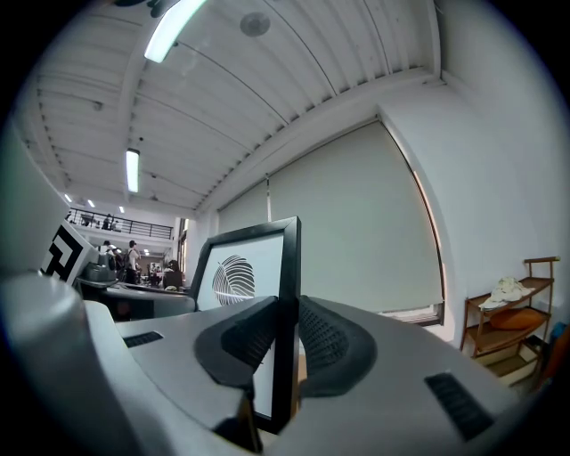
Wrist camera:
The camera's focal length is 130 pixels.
(1) What's the camera's distance to the point at (209, 128) in feet?
Solution: 5.8 feet.
(2) Does the point at (297, 141) fall at a range of less than 13 feet from the camera? (yes/no)
Solution: Yes.
(3) distance from camera to the point at (384, 142) in feet?
Solution: 4.4 feet.
(4) What depth would a depth sensor at the camera report for the point at (384, 305) in feet?
Solution: 3.6 feet.
(5) Give the 3D distance separating the point at (297, 141) and the point at (374, 126). I need it in feet.
Solution: 3.9 feet.
(6) In this image, which is closer: the point at (370, 256) or the point at (246, 284)?
Solution: The point at (246, 284).
(7) What is the distance between the camera and the point at (374, 126) in feet?
Solution: 4.7 feet.
(8) Not the pixel distance, the real one: how far is the point at (209, 128) from the point at (384, 142) in feet?
Solution: 8.6 feet.
